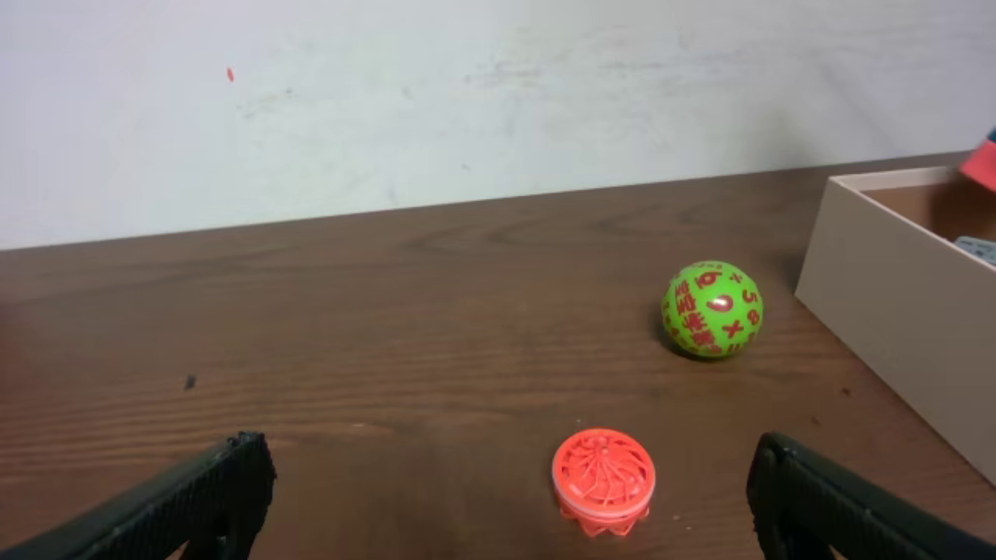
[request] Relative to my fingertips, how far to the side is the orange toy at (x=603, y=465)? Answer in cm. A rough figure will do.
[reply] right 5
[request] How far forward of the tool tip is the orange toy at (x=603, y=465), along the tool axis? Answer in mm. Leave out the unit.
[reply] 121
